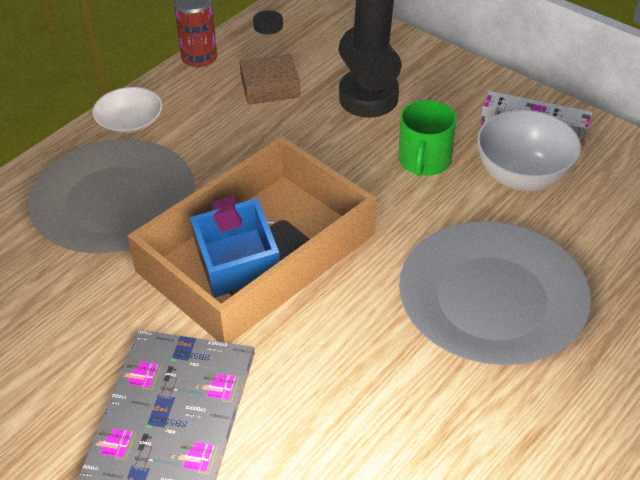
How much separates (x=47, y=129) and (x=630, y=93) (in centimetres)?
176.0

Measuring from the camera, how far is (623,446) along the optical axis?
4.106 feet

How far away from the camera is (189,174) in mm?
1587

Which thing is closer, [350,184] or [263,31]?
[350,184]

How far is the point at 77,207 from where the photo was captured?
5.108ft

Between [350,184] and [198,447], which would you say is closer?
[198,447]

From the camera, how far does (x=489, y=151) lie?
1.602m

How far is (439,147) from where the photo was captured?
1562 millimetres

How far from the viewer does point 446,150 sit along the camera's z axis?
5.171 ft

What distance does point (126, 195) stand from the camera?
1.574m

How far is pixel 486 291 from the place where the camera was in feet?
4.676

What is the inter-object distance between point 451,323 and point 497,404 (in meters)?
0.140

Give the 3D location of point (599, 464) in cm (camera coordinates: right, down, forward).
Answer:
(34.4, 27.6, 123.4)

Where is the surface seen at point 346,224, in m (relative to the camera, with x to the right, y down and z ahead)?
(0.038, -0.022, 1.434)

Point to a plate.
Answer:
(495, 293)

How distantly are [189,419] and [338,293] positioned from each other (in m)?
0.292

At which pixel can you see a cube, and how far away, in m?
(226,214), 1.422 m

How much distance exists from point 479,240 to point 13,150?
1732 mm

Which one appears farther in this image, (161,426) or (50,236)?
(50,236)
